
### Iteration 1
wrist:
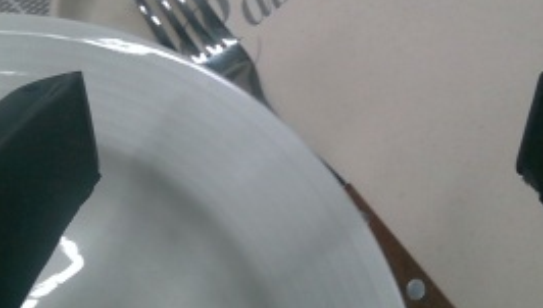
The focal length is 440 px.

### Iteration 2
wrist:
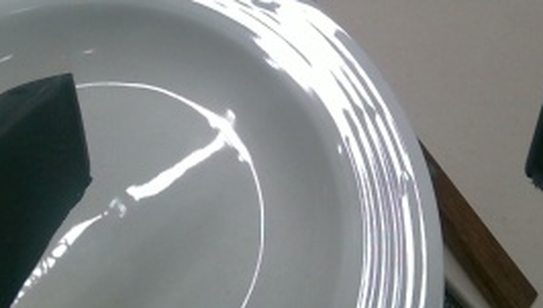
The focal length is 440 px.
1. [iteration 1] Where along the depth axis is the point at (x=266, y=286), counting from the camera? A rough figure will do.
Close to 12cm.
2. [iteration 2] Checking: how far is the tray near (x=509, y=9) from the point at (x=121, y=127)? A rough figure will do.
21cm or so.
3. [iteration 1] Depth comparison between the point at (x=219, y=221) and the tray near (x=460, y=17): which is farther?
The tray near (x=460, y=17), it's more distant.
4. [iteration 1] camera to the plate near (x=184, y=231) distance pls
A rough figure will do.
About 13cm from the camera.
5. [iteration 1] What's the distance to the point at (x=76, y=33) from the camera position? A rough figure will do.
Looks like 12cm.
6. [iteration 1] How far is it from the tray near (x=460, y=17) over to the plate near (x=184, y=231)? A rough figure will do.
~14cm
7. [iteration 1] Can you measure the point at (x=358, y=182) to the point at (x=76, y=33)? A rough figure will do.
The distance is about 10cm.
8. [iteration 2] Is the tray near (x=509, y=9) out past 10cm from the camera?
yep
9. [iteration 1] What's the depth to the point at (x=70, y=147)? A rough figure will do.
8cm or so.
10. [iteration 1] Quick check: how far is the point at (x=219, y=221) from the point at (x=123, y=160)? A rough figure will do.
I'd say 3cm.
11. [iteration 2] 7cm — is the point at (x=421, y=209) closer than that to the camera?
nope
